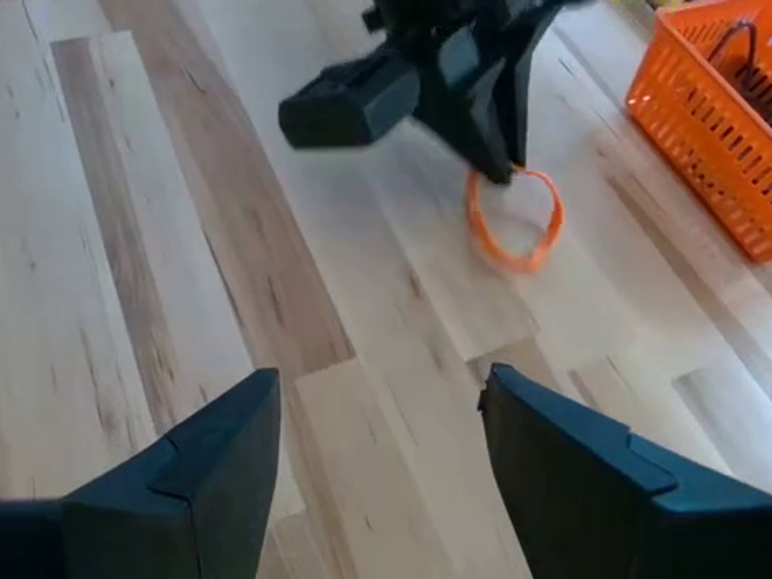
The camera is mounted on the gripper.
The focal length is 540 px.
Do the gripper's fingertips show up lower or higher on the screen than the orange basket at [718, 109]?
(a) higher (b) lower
b
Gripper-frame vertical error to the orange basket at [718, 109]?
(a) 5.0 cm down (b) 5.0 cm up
b
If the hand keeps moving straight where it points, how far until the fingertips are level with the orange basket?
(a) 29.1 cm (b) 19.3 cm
b
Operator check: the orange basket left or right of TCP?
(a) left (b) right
b
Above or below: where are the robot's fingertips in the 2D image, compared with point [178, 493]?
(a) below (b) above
b
